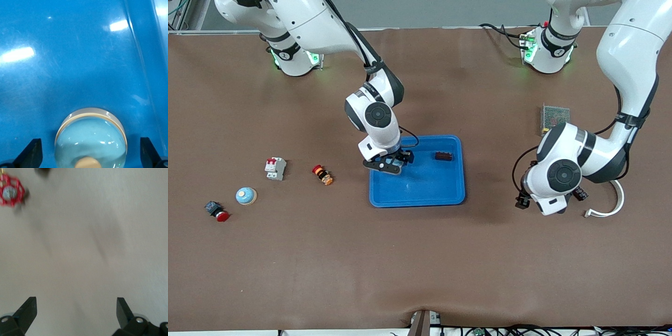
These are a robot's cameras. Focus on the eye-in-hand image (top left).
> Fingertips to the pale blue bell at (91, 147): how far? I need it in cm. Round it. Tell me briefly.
Close to 4 centimetres.
